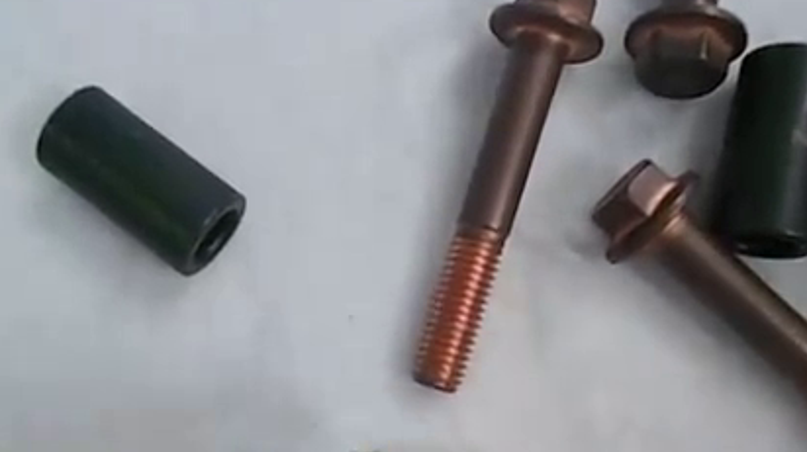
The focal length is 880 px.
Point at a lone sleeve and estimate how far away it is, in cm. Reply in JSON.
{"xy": [140, 179], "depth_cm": 15.7}
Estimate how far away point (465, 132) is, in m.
0.173
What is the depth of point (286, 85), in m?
0.175
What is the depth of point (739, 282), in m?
0.158
